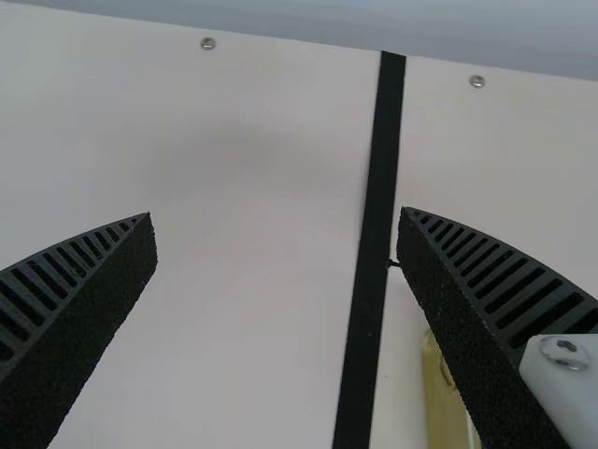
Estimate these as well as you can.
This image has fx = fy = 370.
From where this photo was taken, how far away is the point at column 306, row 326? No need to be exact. 26 centimetres
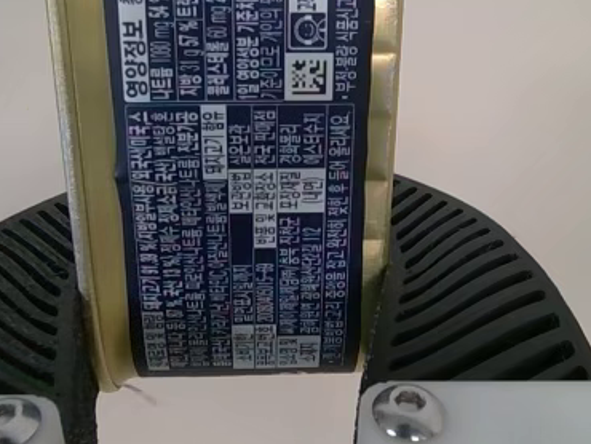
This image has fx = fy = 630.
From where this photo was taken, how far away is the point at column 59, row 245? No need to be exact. 10 centimetres
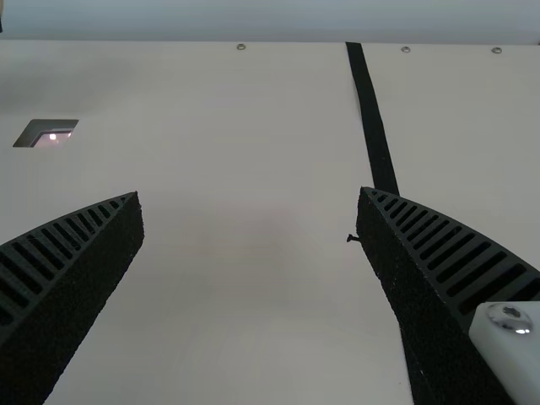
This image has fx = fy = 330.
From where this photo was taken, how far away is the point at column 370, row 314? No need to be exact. 27 centimetres
